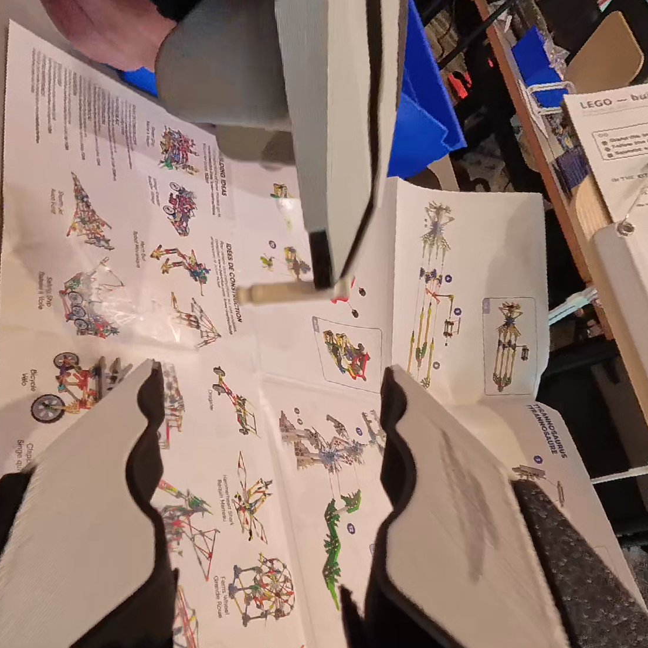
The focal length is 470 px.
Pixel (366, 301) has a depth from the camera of 16.1 inches.
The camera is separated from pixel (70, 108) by 11.5 inches.
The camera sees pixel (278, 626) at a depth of 8.3 inches.
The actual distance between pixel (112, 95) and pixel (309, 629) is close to 13.3 inches.
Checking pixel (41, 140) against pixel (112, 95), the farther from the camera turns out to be pixel (112, 95).
